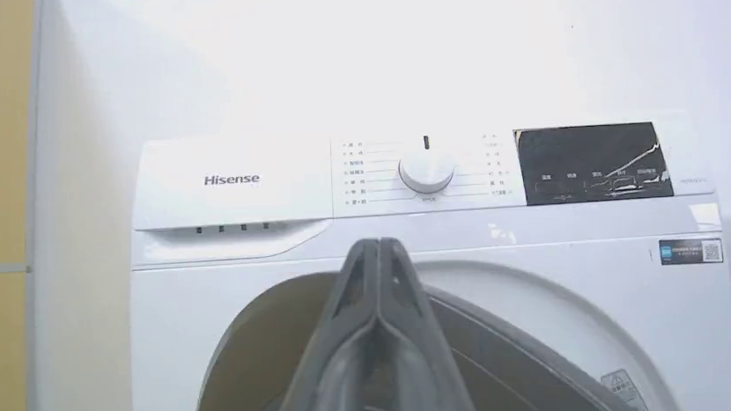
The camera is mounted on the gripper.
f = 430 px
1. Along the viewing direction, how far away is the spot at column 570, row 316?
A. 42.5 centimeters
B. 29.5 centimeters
A
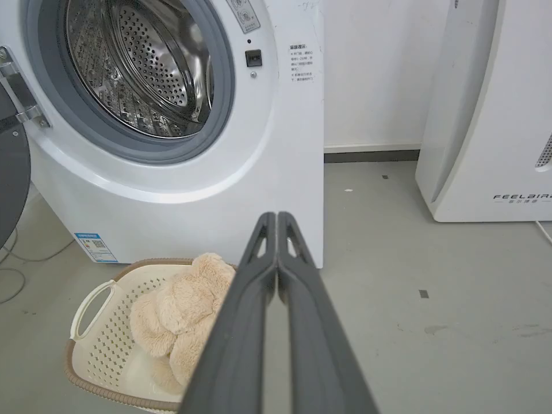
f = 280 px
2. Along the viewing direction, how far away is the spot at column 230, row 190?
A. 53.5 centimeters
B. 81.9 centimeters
A
